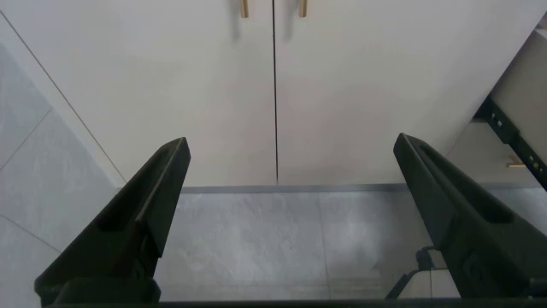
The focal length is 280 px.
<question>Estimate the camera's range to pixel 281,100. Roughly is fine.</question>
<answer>Roughly 22 in</answer>
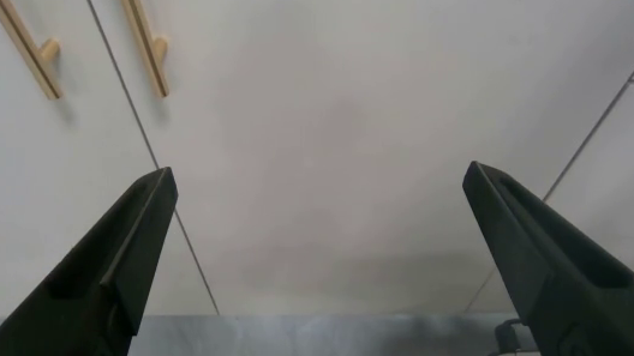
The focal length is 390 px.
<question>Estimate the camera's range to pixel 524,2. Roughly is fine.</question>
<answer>Roughly 11 in</answer>
